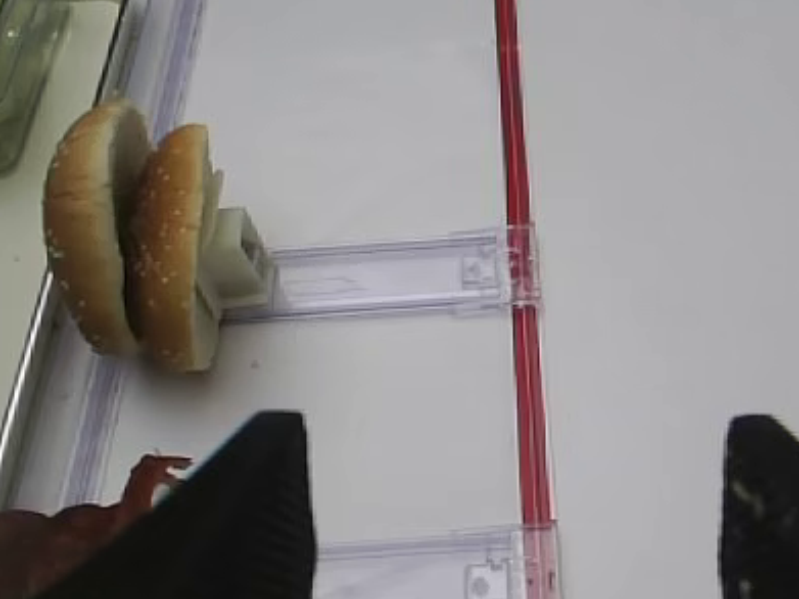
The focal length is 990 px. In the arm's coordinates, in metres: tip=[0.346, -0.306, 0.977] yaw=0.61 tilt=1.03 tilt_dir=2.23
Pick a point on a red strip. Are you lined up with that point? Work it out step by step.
Red strip: pixel (534, 448)
Spot straight below the gripper: below the picture
Error right in the picture ~ -0.010 m
Error up in the picture ~ 0.097 m
Picture right, in the arm's axes = (cos(yaw), sin(yaw)) = (cos(0.61), sin(0.61)) = (0.820, 0.573)
Picture up, in the arm's axes = (-sin(yaw), cos(yaw)) = (-0.573, 0.820)
Move = error right * picture right + error up * picture up = -0.010 * (0.820, 0.573) + 0.097 * (-0.573, 0.820) = (-0.064, 0.074) m
Goal = tip + move = (0.346, -0.306) + (-0.064, 0.074) = (0.282, -0.232) m
Length of the move = sqrt((-0.064)**2 + 0.074**2) = 0.098 m
Lined up (within 0.02 m)? 0.098 >= 0.02, so no
